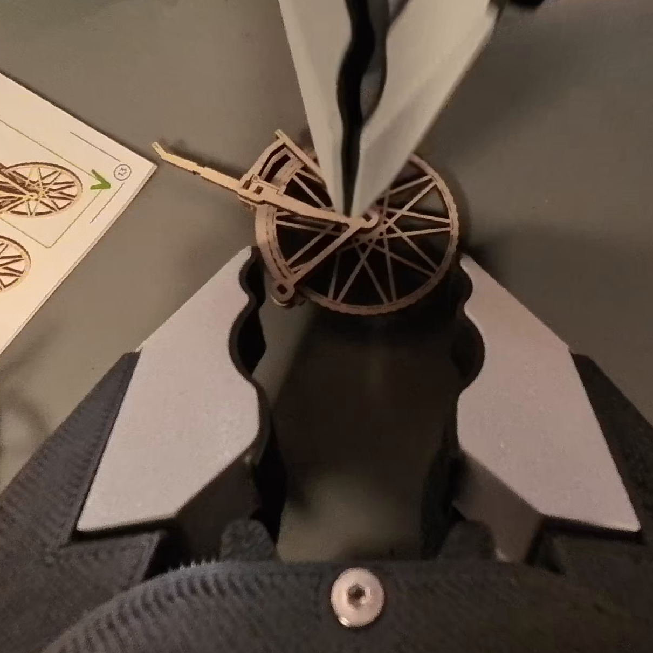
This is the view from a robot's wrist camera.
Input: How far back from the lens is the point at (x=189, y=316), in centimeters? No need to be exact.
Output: 11 cm
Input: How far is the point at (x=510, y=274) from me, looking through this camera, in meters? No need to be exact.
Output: 0.15 m
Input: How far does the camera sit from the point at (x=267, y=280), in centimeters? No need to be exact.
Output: 15 cm
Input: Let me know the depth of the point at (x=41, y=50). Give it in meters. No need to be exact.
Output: 0.18 m
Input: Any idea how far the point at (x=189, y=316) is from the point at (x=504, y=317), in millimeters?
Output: 75 mm
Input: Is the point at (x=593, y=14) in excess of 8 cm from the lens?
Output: yep
